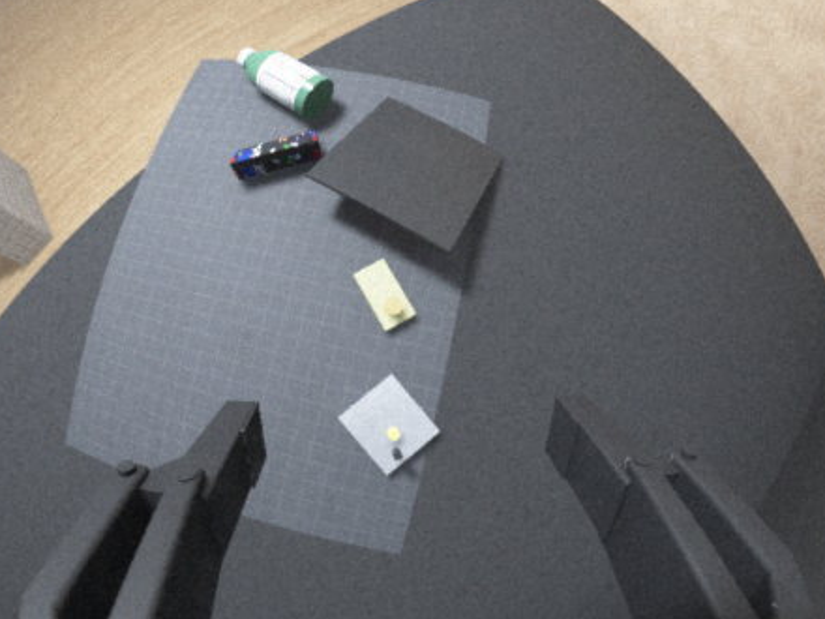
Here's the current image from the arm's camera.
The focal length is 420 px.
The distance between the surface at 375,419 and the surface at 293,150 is 32 cm.
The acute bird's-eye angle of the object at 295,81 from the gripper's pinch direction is 40 deg.
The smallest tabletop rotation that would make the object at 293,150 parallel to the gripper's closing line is 14 deg.
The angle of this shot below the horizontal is 77 deg.
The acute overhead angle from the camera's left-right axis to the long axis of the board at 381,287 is 60 deg.
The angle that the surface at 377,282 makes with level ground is 0 deg.
